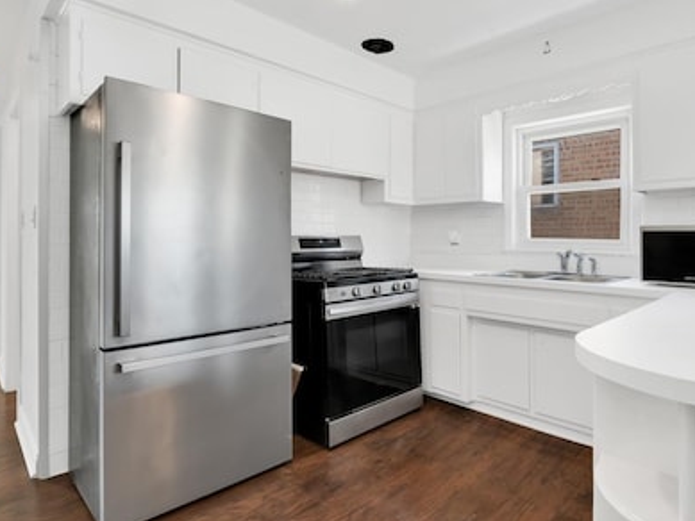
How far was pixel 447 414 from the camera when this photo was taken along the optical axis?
10.2 ft

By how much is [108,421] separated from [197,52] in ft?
6.07

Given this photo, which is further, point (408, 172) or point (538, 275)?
point (408, 172)

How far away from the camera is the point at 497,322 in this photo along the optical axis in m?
2.92

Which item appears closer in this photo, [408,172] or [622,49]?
[622,49]

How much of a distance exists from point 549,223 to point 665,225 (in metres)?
0.87

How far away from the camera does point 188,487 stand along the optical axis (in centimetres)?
222

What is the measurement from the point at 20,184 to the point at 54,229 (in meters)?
1.04

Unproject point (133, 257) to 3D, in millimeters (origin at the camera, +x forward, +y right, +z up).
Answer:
(2019, -839, 23)

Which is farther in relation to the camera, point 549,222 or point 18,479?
point 549,222

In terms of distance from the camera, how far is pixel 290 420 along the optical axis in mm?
2532

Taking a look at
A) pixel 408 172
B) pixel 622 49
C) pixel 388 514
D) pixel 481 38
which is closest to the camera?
pixel 388 514

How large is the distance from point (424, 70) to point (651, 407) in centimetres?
308

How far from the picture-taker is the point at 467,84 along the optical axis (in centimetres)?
337

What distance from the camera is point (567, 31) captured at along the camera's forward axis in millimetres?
2731

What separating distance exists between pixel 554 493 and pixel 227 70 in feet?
9.04

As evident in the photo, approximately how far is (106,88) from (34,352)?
1500 millimetres

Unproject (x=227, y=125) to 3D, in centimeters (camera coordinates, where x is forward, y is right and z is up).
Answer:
(223, -54, 64)

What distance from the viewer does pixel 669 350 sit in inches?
39.9

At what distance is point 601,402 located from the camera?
3.98ft

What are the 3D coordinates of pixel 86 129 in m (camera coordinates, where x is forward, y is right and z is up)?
(2.24, -1.15, 0.60)

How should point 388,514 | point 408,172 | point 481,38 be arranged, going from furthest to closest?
point 408,172
point 481,38
point 388,514

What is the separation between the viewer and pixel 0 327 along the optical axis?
178 inches
